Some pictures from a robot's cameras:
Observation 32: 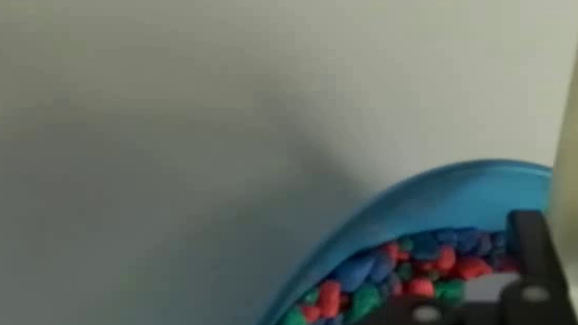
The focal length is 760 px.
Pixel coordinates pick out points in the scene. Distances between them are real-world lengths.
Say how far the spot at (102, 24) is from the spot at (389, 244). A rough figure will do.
It's about 90 mm.
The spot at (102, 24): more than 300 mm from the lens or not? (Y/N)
N.
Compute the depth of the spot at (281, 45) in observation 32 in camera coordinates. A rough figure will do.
Its depth is about 226 mm.
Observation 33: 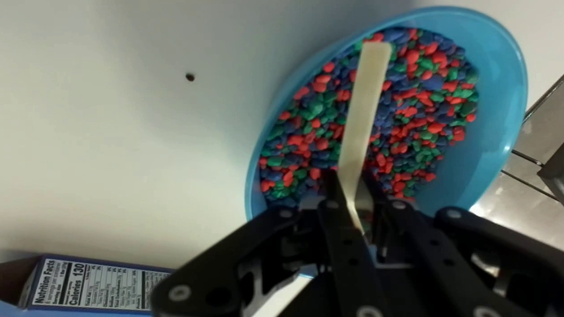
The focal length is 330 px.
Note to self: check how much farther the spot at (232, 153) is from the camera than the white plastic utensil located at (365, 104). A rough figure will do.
The gap is 78 mm.
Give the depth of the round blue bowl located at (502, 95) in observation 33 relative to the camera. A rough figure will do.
Estimated at 192 mm.
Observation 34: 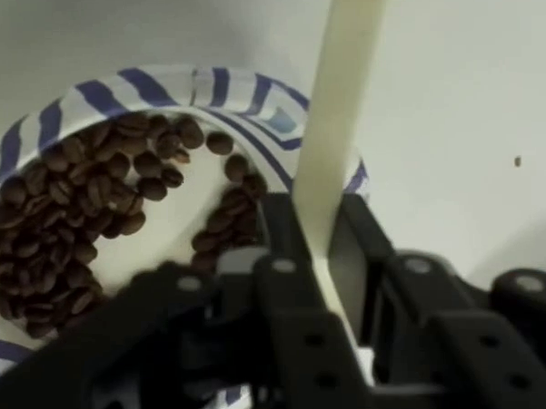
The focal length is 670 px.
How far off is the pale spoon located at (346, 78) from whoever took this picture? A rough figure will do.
It's roughly 148 mm from the lens.
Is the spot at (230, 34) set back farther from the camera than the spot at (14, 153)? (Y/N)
Y.
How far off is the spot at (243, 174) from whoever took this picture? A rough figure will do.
Depth: 231 mm.
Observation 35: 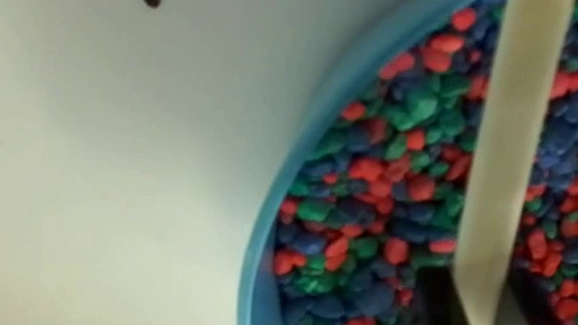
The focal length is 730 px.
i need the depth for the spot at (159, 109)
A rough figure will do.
Around 206 mm.
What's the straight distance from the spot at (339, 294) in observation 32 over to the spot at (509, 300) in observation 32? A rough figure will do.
Roughly 53 mm.
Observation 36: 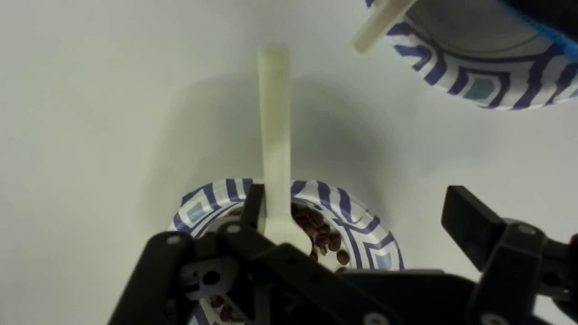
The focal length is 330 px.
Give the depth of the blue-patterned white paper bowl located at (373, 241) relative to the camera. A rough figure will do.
Depth: 172 mm.
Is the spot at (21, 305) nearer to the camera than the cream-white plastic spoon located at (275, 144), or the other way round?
Should be the cream-white plastic spoon located at (275, 144).
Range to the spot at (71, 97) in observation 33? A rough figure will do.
Roughly 170 mm.
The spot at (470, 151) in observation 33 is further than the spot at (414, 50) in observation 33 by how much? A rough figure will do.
51 mm.
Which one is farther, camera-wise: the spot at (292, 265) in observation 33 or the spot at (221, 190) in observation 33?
I'd go with the spot at (221, 190) in observation 33.
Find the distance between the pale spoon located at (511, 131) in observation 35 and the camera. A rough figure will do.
That's 142 mm.
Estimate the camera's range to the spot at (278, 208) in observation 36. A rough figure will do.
I'd say 159 mm.
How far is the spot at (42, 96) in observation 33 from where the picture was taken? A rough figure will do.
Around 166 mm.
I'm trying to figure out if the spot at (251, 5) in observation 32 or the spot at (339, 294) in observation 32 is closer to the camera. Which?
The spot at (339, 294) in observation 32, I think.
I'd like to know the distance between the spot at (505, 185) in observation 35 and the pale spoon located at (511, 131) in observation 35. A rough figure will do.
About 11 mm.
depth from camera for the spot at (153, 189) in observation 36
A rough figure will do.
Its depth is about 202 mm.
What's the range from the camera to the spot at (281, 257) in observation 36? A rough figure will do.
Its depth is about 93 mm.
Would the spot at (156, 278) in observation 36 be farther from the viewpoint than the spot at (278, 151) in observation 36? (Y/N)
N.
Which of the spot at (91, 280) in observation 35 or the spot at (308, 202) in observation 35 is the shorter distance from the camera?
It's the spot at (308, 202) in observation 35.
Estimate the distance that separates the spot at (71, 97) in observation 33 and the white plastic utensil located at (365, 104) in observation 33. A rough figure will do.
It comes to 147 mm.
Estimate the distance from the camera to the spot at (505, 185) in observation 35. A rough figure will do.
Looks like 146 mm.
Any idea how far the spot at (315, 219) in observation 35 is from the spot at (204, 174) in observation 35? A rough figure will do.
Just about 51 mm.
